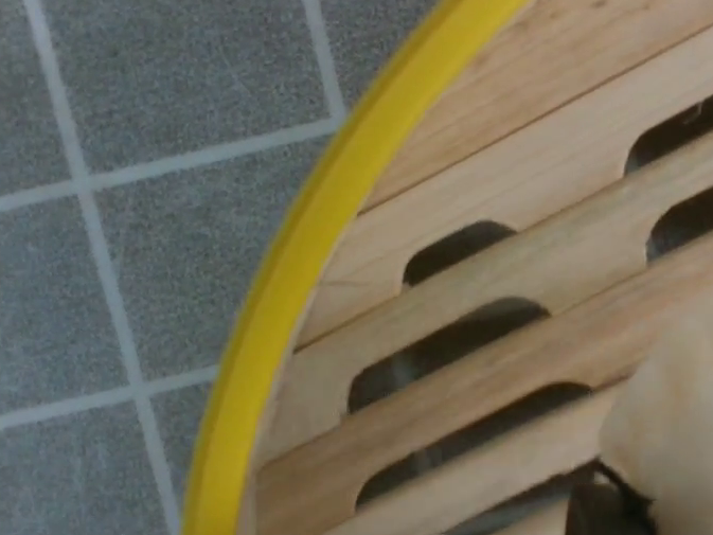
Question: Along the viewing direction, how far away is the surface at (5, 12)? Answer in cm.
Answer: 17.9 centimeters.

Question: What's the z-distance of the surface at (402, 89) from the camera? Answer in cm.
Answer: 11.5 centimeters.

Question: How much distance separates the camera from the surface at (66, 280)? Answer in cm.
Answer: 18.0 centimeters.

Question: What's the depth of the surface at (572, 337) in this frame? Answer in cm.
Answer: 15.0 centimeters.

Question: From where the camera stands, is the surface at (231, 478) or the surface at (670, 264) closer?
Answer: The surface at (231, 478).

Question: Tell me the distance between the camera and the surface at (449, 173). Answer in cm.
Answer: 14.9 centimeters.

